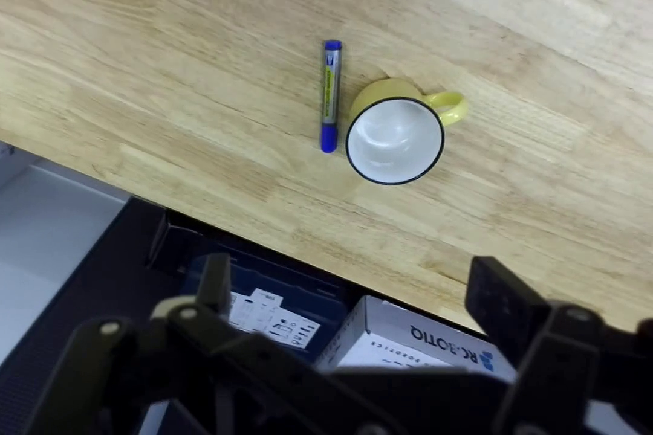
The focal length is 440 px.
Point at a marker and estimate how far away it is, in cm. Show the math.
Position in the image: (330, 90)
Edges: (327, 153), (332, 40)
Size in the image = √((332 − 327)² + (153 − 40)²) = 113 px
Physical size ≈ 12.7 cm
Distance from the camera = focal length × physical size ÷ size in the image = 440 × 12.7 ÷ 113 = 49.5 cm
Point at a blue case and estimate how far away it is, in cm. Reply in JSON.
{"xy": [326, 315], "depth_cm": 113.1}
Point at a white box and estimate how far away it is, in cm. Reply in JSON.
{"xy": [423, 338], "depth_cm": 103.3}
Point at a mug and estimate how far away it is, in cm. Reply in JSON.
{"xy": [395, 142], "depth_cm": 49.0}
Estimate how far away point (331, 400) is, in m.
0.077
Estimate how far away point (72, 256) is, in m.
1.179
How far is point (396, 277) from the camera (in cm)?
64.9
